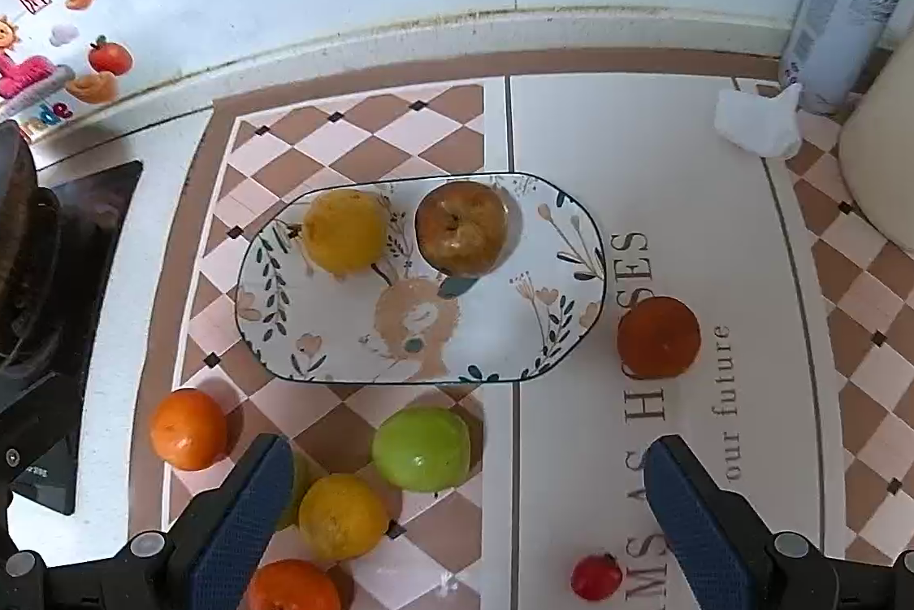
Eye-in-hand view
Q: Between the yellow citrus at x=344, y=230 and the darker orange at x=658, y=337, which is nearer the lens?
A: The closer one is the darker orange.
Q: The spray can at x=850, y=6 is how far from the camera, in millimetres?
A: The camera is 264 millimetres from the spray can at x=850, y=6.
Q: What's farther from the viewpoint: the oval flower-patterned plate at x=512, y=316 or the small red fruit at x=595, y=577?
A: The oval flower-patterned plate is farther.
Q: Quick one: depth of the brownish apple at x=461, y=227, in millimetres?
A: Maybe 322 millimetres.
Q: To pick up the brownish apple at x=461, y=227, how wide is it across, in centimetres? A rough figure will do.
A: That'd be about 6 centimetres.
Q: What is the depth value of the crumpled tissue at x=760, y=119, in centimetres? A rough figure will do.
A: The depth is 38 centimetres.
